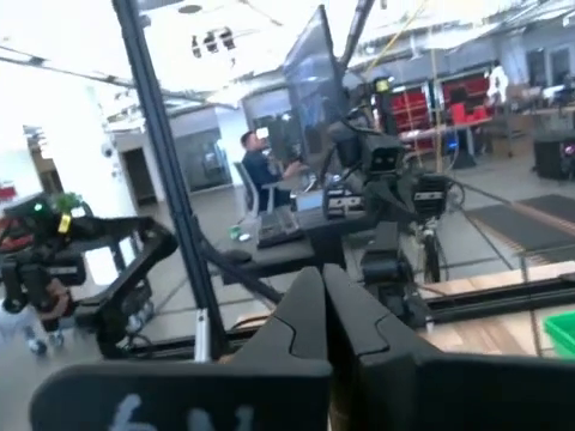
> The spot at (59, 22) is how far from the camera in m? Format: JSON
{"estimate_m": 3.61}
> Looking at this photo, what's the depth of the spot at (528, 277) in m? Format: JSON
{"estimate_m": 0.83}
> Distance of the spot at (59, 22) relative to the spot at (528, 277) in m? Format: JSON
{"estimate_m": 4.36}
